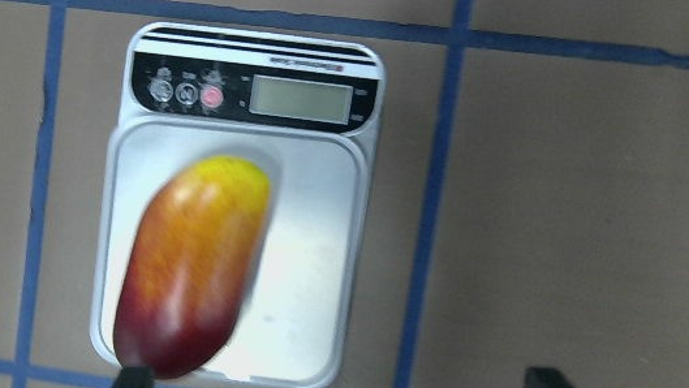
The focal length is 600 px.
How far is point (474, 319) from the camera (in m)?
0.36
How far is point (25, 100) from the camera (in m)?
0.37
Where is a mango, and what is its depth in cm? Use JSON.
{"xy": [198, 238], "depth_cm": 28.3}
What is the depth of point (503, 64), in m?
0.35
